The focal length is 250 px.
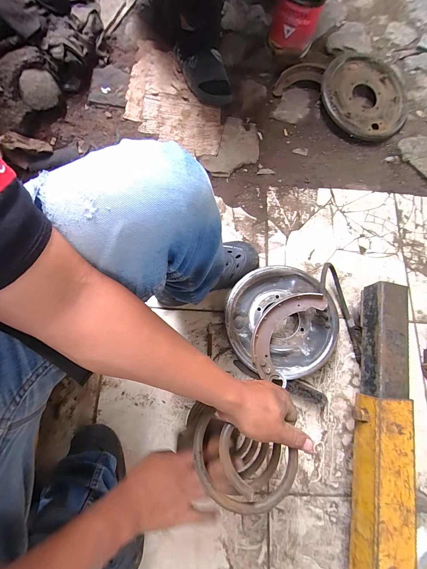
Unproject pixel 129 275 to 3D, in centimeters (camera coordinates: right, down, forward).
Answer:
(-8.5, -0.9, 25.9)

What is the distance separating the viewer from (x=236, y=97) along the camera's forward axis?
0.810 m

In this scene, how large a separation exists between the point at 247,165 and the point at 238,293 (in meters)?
0.410

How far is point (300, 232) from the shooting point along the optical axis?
2.415 ft

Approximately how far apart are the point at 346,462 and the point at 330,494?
0.078m

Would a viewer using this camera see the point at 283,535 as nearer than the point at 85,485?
No

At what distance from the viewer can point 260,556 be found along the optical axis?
1.764 feet

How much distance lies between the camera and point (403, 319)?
50.7 cm

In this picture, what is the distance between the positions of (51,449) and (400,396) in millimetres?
723

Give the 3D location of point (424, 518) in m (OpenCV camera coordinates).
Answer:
(0.395, 0.439, 0.478)

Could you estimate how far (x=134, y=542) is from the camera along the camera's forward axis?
49.4cm

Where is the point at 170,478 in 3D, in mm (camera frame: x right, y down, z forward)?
(-59, 265, 348)

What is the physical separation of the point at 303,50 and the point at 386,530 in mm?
1275

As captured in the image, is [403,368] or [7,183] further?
[403,368]

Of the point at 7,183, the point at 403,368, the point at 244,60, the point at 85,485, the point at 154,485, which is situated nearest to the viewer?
the point at 7,183

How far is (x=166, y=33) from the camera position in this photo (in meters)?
0.826

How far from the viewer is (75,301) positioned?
0.222 m

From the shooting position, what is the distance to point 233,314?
0.631 m

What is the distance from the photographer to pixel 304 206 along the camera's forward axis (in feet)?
2.476

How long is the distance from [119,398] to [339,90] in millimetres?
1065

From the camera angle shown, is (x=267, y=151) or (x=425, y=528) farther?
(x=267, y=151)

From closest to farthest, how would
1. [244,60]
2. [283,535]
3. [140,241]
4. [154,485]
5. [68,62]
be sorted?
[140,241]
[154,485]
[283,535]
[68,62]
[244,60]

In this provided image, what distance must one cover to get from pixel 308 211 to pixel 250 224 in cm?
17.9
